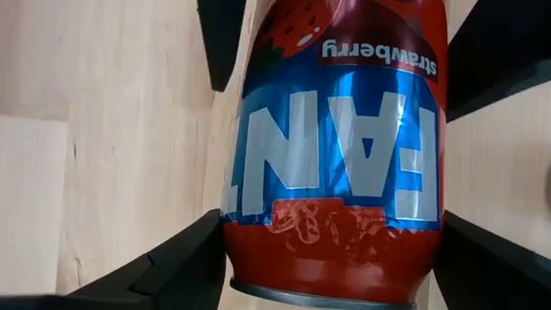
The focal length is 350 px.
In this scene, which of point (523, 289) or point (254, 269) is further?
point (254, 269)

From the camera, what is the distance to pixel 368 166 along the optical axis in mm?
81

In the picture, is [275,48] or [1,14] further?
[1,14]

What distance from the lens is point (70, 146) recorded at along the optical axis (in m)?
0.247

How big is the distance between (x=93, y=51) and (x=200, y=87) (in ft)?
0.241

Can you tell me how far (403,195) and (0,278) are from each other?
0.911 feet

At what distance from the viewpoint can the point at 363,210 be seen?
0.079 meters

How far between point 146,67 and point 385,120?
21.1 centimetres

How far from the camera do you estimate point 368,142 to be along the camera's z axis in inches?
3.24

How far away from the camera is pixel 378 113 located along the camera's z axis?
0.274 ft

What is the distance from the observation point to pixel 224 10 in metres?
0.091

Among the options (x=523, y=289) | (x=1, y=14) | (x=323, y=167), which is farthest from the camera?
(x=1, y=14)

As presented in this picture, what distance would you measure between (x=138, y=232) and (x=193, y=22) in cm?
15.4

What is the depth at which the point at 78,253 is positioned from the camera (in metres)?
0.250

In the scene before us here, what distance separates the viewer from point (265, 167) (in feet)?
0.288

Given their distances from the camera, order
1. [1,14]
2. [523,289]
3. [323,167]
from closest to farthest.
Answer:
[523,289] → [323,167] → [1,14]

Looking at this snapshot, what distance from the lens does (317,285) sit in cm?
7.9

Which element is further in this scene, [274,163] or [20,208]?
[20,208]

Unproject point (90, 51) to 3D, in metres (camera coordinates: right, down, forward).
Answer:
(-0.124, -0.070, 0.247)

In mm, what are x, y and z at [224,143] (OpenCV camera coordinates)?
(-37, -8, 261)

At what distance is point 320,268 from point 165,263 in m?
0.034

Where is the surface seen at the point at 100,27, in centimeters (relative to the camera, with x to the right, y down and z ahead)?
(-11.8, -8.6, 24.7)
